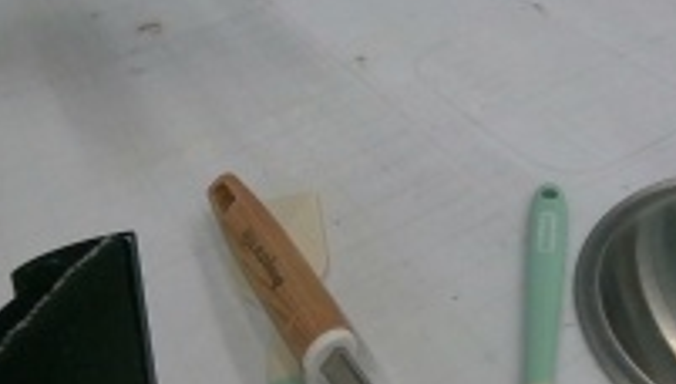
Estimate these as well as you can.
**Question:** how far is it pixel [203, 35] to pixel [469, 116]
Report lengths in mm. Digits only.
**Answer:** 197

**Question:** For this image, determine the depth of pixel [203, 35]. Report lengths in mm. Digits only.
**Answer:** 484

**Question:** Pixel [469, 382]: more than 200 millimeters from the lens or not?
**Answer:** Yes.

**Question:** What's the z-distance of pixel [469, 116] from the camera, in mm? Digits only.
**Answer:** 374

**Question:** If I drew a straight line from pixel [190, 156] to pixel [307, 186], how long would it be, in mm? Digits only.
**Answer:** 71

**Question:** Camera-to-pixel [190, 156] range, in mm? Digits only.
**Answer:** 382

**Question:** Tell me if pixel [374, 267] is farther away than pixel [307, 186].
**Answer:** No.

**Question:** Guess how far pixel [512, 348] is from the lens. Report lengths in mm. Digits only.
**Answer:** 257

